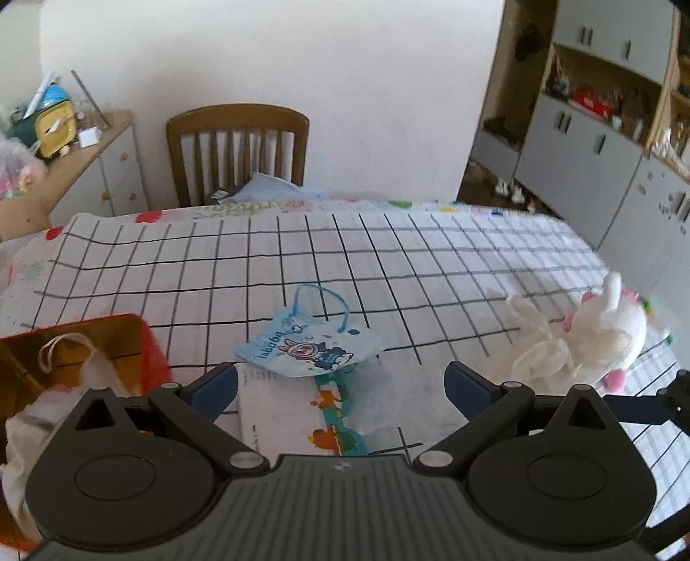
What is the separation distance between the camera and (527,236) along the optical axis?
481 mm

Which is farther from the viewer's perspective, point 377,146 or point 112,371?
point 377,146

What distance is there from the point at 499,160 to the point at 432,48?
193.4 centimetres

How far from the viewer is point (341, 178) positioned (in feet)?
3.82

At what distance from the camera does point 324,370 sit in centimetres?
22.9

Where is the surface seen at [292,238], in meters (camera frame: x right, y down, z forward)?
(-0.061, -0.062, 0.397)

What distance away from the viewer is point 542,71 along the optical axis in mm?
1850

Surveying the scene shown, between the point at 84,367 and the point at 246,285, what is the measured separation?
0.19m

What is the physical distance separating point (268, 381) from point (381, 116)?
1062 mm

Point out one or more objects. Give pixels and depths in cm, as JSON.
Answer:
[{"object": "crumpled white cloth", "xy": [534, 341], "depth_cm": 26.8}, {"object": "cluttered sideboard", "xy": [86, 163], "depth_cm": 51.3}, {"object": "wooden chair", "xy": [236, 152], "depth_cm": 94.4}, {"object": "red box", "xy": [146, 350], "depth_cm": 19.3}, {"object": "flat white wipes packet", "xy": [294, 414], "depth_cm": 21.6}, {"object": "white plush toy", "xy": [603, 337], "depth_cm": 25.9}]

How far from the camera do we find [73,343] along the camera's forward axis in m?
0.20

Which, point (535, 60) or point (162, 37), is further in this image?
point (535, 60)

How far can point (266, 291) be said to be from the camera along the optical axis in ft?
1.08

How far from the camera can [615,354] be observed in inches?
9.46

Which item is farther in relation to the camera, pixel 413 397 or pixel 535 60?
pixel 535 60

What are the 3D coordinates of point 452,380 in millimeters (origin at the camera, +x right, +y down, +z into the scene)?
(45, 37, 121)

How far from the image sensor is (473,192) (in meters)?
2.35

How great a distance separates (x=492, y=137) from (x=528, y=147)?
460 mm
